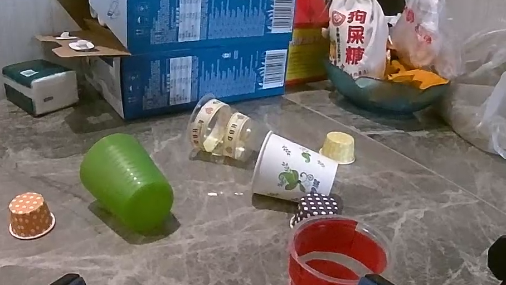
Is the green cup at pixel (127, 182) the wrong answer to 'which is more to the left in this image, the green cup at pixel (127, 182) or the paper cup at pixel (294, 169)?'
no
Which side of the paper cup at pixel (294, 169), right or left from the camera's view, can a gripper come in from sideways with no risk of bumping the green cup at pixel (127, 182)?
right
